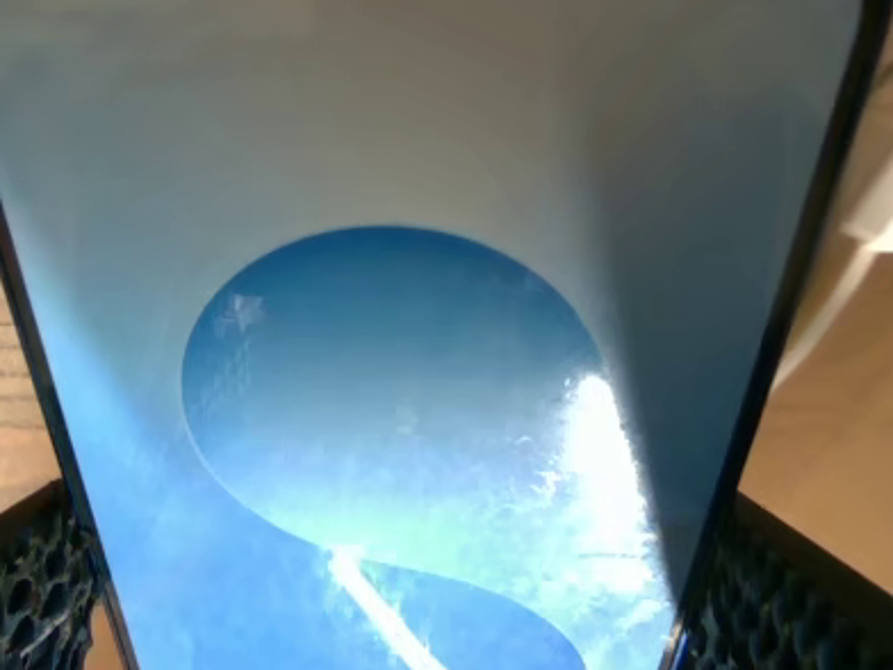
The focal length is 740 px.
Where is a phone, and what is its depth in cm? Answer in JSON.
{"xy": [404, 135], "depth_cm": 6.4}
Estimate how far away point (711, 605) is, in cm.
8.6
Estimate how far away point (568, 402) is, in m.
0.075
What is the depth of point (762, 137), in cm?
6.2
